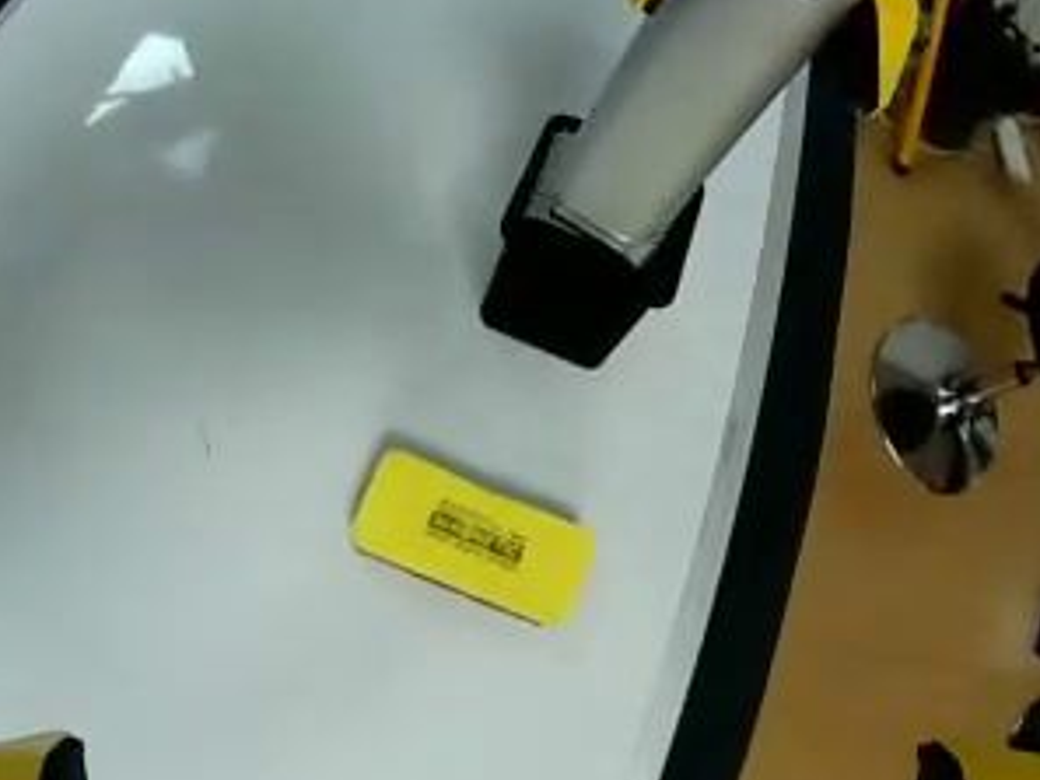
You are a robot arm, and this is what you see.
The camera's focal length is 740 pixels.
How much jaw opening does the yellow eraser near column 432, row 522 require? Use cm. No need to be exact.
5
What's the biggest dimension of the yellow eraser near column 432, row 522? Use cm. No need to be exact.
11
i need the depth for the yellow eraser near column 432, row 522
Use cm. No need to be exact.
33
